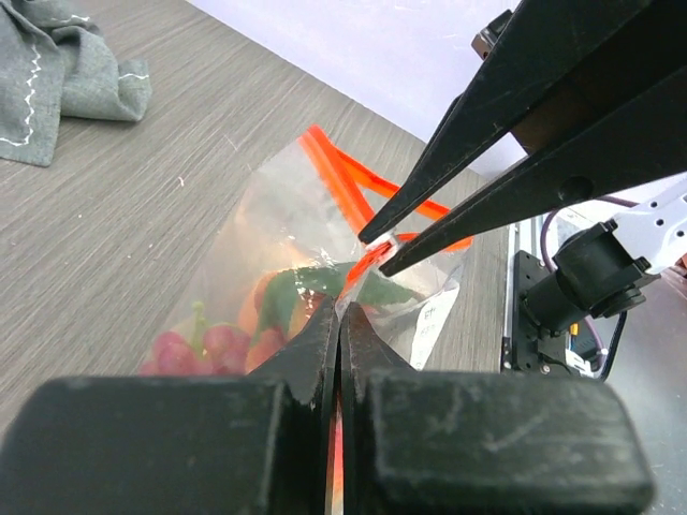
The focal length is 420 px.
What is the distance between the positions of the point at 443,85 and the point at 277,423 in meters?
0.712

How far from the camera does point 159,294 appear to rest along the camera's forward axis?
13.91 inches

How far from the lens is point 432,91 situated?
2.216 feet

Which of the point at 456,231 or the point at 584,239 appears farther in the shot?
the point at 584,239

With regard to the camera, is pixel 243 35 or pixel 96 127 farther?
pixel 243 35

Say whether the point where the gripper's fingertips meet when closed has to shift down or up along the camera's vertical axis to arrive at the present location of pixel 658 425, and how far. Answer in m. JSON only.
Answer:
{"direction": "down", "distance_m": 0.183}

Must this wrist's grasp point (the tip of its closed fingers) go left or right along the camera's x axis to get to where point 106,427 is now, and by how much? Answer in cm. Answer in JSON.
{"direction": "left", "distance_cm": 1.6}

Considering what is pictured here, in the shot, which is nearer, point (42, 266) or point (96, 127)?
point (42, 266)

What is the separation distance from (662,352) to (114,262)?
0.704m

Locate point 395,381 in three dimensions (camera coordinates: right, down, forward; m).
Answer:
(0.004, 0.010, 0.035)

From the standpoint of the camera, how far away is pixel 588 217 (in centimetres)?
74.8

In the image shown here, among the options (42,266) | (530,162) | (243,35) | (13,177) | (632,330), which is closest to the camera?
(530,162)

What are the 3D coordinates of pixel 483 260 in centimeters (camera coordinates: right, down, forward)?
(18.6, 0.1, 56.0)

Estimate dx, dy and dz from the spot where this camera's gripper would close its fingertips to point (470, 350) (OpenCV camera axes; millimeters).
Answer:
(140, 82, 307)

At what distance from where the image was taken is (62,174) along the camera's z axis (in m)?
0.383

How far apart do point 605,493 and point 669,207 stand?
456 millimetres

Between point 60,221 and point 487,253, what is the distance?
488mm

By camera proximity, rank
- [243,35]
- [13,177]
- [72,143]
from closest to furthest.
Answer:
[13,177], [72,143], [243,35]

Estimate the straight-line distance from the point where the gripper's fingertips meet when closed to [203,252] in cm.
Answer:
27.8

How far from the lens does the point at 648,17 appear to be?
0.310 feet

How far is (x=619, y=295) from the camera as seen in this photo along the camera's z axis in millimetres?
421

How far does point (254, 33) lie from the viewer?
2.178 ft

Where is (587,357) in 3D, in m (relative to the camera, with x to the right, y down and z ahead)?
(0.307, 0.124, 0.525)

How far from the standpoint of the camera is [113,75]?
42.3cm

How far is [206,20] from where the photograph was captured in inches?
24.77

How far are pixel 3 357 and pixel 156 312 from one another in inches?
3.98

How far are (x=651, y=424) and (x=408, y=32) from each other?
2.023 feet
